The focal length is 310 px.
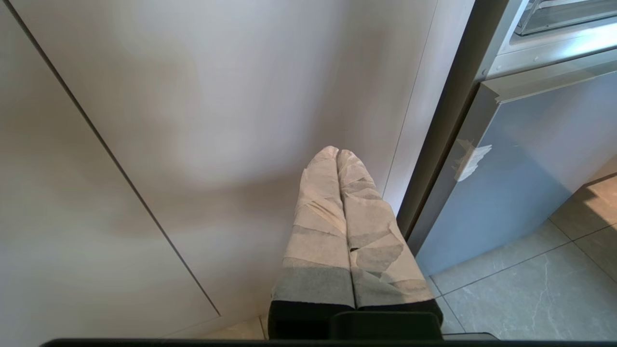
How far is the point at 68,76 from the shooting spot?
12.64 inches

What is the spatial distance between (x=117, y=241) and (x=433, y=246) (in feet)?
2.52

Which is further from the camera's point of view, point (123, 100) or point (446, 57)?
point (446, 57)

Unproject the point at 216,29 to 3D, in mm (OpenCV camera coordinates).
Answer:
(-97, -160, 342)

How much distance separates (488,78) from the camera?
0.54 m

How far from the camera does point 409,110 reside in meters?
0.56

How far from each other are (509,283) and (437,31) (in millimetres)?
1028

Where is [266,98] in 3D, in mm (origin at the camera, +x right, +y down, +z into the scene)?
(-54, -107, 430)

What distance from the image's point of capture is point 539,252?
1.19 m

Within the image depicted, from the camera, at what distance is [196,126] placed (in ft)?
1.38

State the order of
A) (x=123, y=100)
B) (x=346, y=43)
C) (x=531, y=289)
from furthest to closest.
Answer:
(x=531, y=289) > (x=346, y=43) > (x=123, y=100)

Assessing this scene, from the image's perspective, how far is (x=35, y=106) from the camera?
1.080 ft

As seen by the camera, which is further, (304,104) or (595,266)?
(595,266)

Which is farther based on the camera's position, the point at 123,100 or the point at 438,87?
the point at 438,87

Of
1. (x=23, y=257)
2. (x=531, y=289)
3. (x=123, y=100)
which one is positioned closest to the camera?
(x=123, y=100)

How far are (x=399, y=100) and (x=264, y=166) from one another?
0.25m

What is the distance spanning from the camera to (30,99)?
0.32m

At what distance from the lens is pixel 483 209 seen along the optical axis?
32.05 inches

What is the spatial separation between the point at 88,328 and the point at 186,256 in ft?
0.99

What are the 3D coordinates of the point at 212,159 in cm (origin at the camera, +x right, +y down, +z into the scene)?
(-13.9, -2.7, 47.0)

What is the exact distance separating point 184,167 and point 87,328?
0.51 metres

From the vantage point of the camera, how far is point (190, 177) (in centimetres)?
48.0

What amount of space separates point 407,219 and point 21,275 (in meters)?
0.81
